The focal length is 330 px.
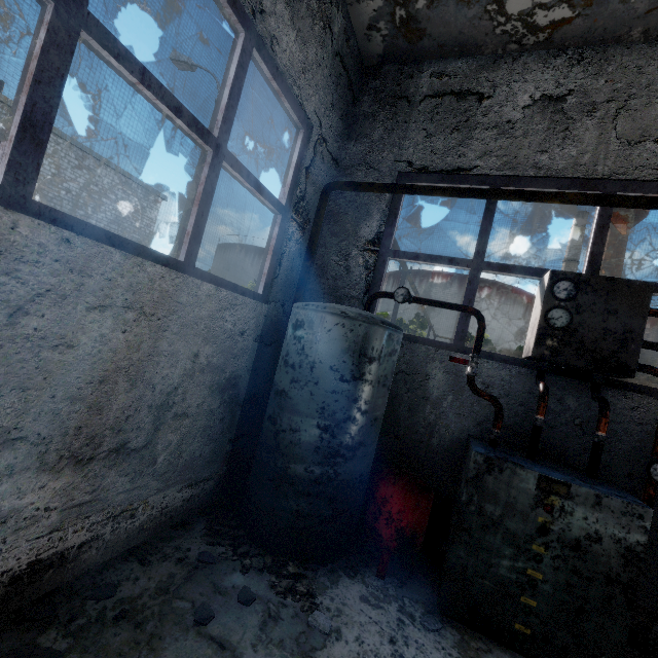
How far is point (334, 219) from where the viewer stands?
528 cm

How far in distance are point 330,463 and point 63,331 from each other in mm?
2592

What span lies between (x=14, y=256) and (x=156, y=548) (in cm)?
284

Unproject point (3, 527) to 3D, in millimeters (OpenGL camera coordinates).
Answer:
(-2086, -1276, -2109)

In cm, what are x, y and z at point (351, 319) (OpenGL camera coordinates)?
(24, 10, -350)

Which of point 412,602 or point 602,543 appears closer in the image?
point 602,543

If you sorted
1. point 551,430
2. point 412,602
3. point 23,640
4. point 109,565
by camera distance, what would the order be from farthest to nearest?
point 551,430 → point 412,602 → point 109,565 → point 23,640

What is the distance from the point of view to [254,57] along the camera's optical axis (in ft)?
11.0

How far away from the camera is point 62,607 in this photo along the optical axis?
2.38 m

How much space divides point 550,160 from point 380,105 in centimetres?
266

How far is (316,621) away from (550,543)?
218cm

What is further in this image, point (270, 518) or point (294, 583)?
point (270, 518)

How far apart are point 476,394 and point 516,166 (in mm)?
3115

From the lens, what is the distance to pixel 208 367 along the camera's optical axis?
3545 millimetres

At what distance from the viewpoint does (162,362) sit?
298 cm

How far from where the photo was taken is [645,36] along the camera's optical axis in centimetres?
404

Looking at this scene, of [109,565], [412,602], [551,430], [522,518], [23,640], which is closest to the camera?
[23,640]

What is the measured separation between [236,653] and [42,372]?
93.5 inches

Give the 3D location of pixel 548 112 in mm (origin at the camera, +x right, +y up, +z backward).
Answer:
(2919, 2878, -4375)

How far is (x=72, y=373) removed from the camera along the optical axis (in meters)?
2.29

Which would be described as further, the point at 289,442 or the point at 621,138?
the point at 621,138

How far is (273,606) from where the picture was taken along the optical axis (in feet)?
9.31

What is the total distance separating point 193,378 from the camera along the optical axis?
133 inches
